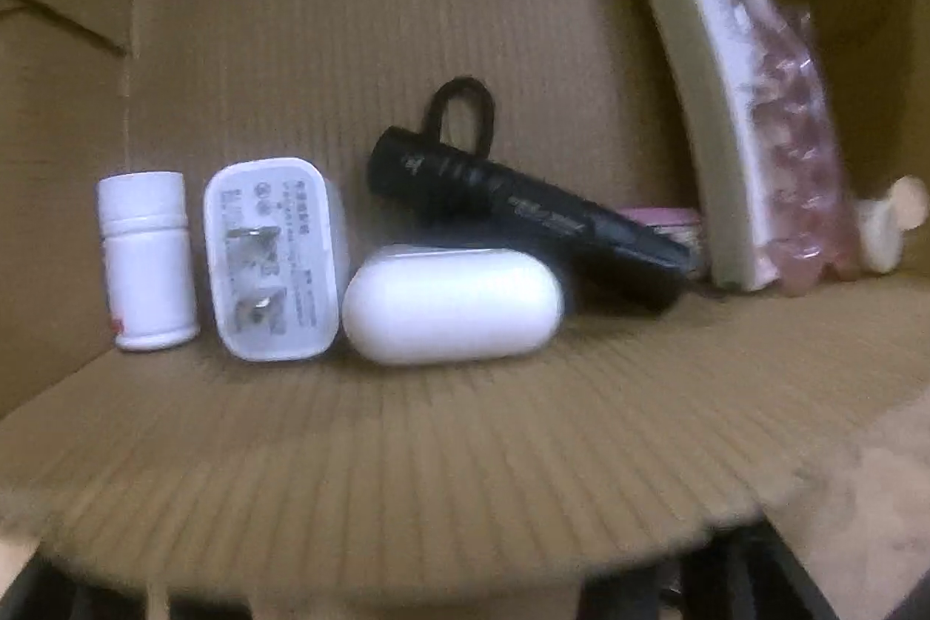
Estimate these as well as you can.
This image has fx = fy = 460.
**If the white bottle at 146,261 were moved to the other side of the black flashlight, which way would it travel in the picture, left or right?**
right

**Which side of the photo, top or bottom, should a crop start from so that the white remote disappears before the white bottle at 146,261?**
top

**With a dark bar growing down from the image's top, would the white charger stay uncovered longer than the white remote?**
yes

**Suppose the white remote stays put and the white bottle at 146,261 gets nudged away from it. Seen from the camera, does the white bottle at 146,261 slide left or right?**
left

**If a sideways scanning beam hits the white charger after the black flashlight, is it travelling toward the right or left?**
left

